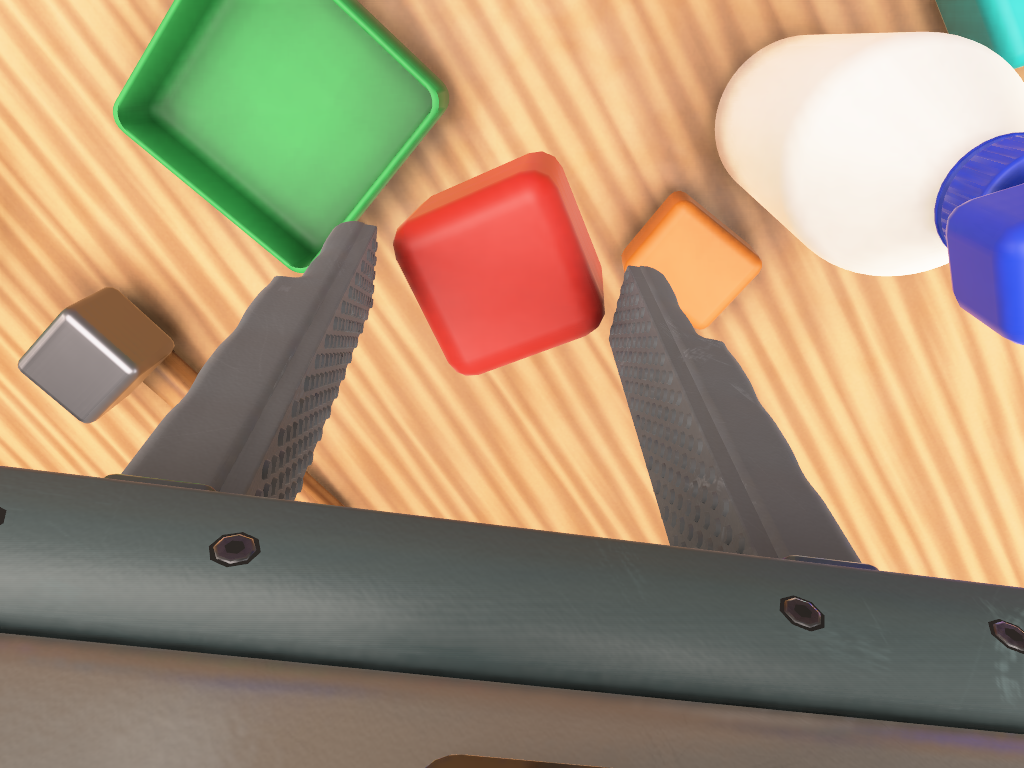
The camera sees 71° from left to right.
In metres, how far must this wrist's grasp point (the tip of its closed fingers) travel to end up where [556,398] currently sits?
0.234

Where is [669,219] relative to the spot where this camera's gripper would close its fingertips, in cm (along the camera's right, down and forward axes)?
(8.1, -5.2, 14.6)

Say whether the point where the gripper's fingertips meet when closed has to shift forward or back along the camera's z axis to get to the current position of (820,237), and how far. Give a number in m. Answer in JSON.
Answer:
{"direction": "forward", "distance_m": 0.028}

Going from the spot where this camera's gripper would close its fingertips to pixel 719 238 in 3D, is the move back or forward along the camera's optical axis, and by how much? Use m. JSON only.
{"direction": "forward", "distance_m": 0.147}

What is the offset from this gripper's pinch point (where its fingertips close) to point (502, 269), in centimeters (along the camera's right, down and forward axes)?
(0.1, -0.3, -0.9)

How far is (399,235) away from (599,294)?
5.8 centimetres

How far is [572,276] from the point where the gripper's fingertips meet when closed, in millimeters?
23

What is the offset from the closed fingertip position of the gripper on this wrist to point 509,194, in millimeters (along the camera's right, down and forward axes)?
(3, -21, -17)

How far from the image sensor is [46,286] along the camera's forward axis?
0.434 meters

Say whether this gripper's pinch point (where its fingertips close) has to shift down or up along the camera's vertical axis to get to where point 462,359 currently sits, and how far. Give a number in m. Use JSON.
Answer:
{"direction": "down", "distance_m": 0.021}

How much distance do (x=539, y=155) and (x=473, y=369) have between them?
0.067 metres

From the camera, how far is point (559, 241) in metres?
0.193

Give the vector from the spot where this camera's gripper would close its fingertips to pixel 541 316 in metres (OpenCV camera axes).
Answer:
(0.012, 0.009, -0.005)

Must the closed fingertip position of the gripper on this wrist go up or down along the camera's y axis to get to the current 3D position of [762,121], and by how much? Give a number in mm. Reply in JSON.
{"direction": "up", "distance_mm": 69}

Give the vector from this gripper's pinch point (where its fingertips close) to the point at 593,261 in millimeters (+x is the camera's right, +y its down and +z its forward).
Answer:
(28, -8, 10)

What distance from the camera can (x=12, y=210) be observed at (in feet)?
1.361

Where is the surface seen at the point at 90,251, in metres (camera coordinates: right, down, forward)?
(-0.245, -0.077, 0.421)

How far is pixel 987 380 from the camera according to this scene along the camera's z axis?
407mm

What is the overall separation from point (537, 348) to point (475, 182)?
5.3 cm

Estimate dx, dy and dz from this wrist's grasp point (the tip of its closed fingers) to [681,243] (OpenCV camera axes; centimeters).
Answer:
(8.7, -4.1, 14.9)
